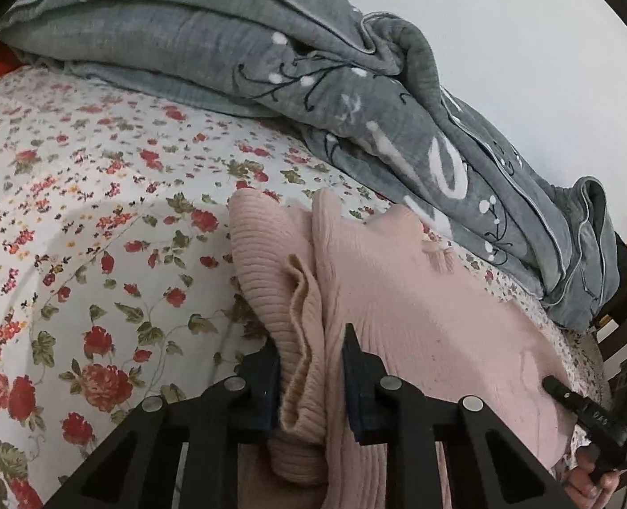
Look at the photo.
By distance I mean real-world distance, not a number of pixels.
Q: I'm wondering how far point (x=404, y=178) is from point (x=494, y=336).
A: About 21.9cm
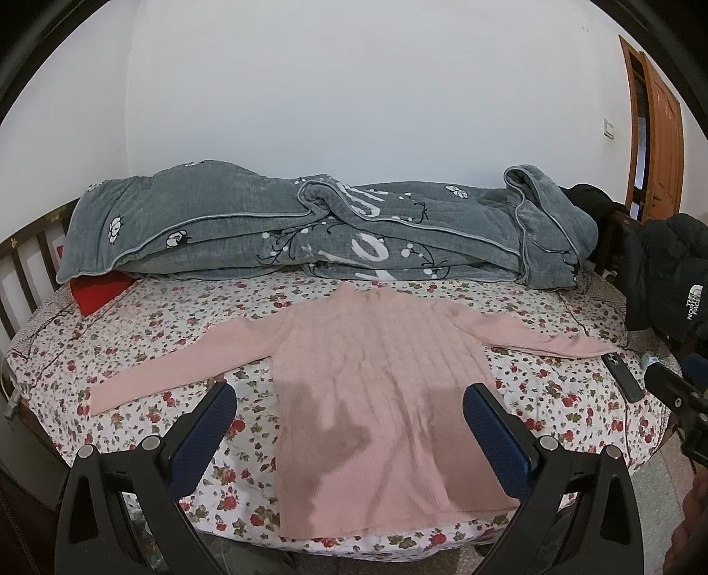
Q: I'm wondering how far point (x=127, y=230) is from point (x=229, y=511).
A: About 73.0cm
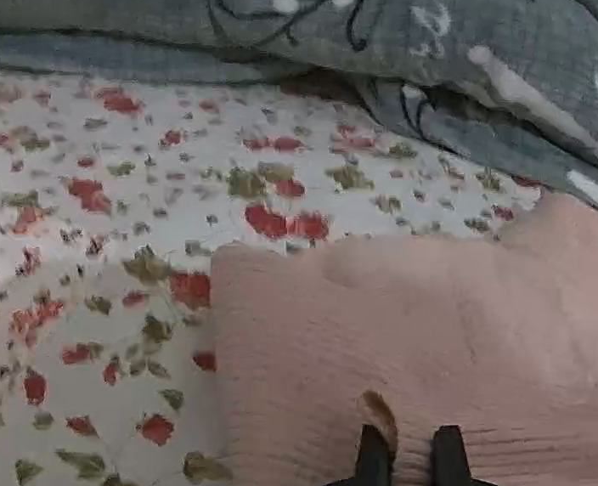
Q: I'm wondering how far point (x=399, y=337) is from point (x=64, y=19).
A: About 31.4cm
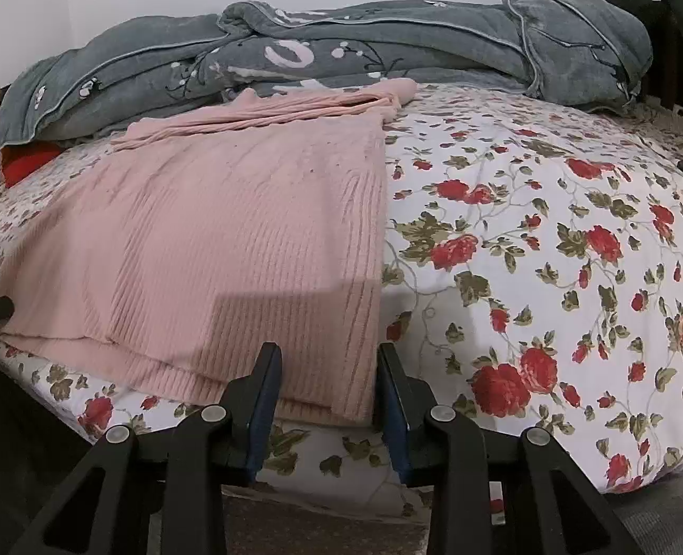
Q: I'm wondering how far point (x=469, y=93) is from point (x=130, y=207).
A: About 49.9cm
